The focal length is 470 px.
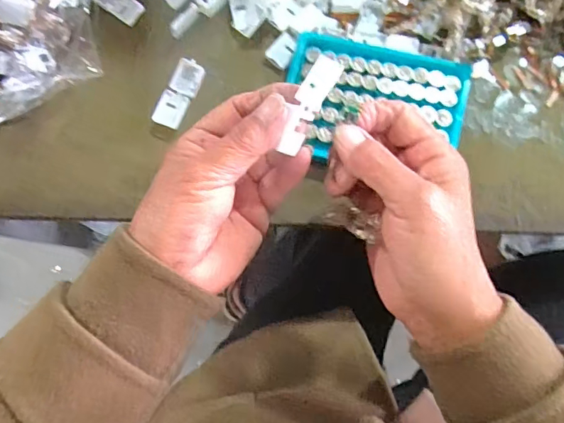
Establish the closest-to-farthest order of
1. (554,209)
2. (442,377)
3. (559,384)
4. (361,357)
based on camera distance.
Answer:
(559,384)
(442,377)
(554,209)
(361,357)

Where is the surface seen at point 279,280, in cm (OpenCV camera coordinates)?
(-0.3, 7.7, 52.9)

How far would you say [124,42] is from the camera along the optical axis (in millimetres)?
373

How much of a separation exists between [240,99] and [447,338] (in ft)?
0.564

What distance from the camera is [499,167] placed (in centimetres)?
35.5

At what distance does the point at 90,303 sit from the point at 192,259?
2.12 inches

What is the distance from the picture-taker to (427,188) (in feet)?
0.758

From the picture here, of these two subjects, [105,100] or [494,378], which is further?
[105,100]

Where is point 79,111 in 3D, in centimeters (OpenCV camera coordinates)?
(-15.9, -7.8, 37.1)

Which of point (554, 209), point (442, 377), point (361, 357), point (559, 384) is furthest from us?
point (361, 357)

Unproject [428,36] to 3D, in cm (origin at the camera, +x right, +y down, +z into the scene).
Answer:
(11.4, -13.6, 36.6)

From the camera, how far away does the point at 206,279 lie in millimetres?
254

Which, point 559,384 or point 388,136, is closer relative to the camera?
point 559,384

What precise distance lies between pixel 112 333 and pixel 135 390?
3.3 cm

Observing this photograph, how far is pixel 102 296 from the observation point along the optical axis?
0.773 feet

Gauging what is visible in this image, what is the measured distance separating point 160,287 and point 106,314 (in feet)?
0.097

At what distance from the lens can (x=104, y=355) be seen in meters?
0.233

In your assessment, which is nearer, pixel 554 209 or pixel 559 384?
pixel 559 384

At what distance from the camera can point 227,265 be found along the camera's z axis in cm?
26.6

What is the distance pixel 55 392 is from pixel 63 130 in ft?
0.704

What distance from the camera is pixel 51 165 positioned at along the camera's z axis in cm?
36.4

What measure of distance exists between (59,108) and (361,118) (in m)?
0.251

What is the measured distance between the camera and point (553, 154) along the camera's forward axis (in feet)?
1.155
